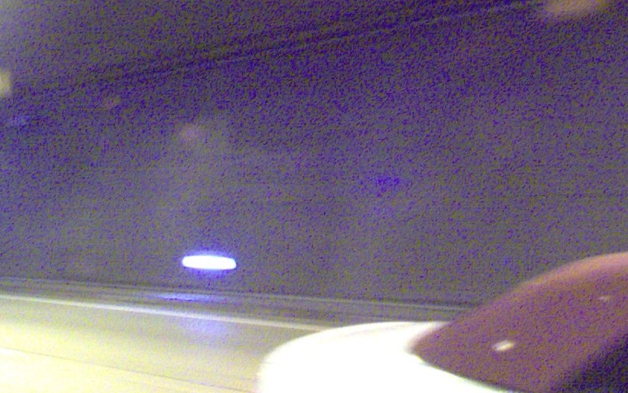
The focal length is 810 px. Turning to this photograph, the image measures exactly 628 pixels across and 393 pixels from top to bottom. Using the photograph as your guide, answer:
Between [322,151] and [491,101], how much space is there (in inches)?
118

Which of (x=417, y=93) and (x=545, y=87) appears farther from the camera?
(x=417, y=93)

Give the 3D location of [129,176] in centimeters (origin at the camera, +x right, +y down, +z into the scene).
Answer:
(-371, -40, 1617)

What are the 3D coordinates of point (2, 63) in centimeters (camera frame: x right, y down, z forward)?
(-631, -261, 1626)

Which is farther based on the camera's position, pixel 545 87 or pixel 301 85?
pixel 301 85

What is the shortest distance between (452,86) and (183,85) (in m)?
5.72

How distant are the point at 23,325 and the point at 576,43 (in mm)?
8943

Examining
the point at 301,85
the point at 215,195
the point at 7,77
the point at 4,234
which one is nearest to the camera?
the point at 301,85

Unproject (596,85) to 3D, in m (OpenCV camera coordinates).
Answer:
(3.56, -1.36, 10.43)

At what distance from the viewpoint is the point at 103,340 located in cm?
1062

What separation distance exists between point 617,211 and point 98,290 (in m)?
10.4

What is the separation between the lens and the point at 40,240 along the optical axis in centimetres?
1808

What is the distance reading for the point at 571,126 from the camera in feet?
34.8

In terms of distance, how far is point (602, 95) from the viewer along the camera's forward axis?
409 inches

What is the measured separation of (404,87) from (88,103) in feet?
25.8

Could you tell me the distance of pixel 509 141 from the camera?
1112cm

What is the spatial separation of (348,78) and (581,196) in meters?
4.16

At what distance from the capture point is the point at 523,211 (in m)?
10.9

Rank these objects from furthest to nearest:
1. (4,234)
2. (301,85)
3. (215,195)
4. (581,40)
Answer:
(4,234) > (215,195) > (301,85) > (581,40)

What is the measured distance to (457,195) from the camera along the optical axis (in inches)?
456

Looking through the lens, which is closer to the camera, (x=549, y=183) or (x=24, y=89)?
(x=549, y=183)

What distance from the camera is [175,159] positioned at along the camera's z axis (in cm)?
1533

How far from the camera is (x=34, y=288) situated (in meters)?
17.9
